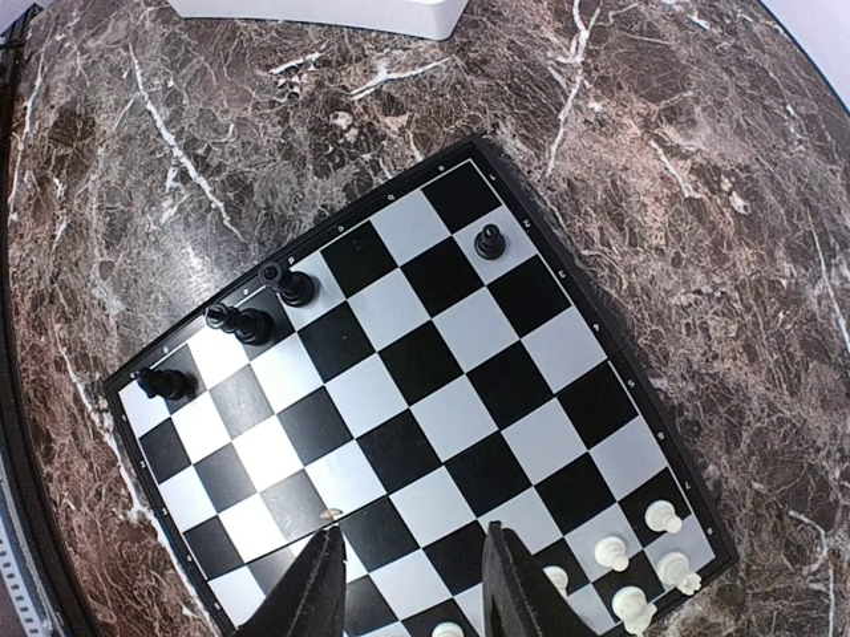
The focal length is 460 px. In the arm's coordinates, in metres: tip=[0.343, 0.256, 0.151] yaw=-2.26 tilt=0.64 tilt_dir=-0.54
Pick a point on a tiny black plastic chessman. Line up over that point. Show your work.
Tiny black plastic chessman: at (296, 288)
Spot straight below the gripper: (442, 472)
Gap right in the picture ~ -0.071 m
Gap up in the picture ~ 0.091 m
Picture right, in the arm's axes = (cos(yaw), sin(yaw)) = (cos(-2.26), sin(-2.26)) = (-0.636, -0.772)
Picture up, in the arm's axes = (-sin(yaw), cos(yaw)) = (0.772, -0.636)
Move = gap right * picture right + gap up * picture up = -0.071 * (-0.636, -0.772) + 0.091 * (0.772, -0.636) = (0.115, -0.003) m
Target = tip + move = (0.343, 0.256) + (0.115, -0.003) = (0.458, 0.253) m
Distance to move = sqrt(0.115**2 + (-0.003)**2) = 0.115 m
Lined up before moving (within 0.02 m)? 0.115 >= 0.02, so no
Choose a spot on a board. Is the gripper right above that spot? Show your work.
Board: at (453, 390)
Spot straight below the gripper: (442, 472)
Gap right in the picture ~ 0.006 m
Gap up in the picture ~ 0.040 m
Picture right, in the arm's axes = (cos(yaw), sin(yaw)) = (cos(-2.26), sin(-2.26)) = (-0.636, -0.772)
Picture up, in the arm's axes = (-sin(yaw), cos(yaw)) = (0.772, -0.636)
Move = gap right * picture right + gap up * picture up = 0.006 * (-0.636, -0.772) + 0.040 * (0.772, -0.636) = (0.027, -0.030) m
Target = tip + move = (0.343, 0.256) + (0.027, -0.030) = (0.370, 0.226) m
Distance to move = sqrt(0.027**2 + (-0.030)**2) = 0.040 m
Lined up (within 0.02 m)? 0.040 >= 0.02, so no
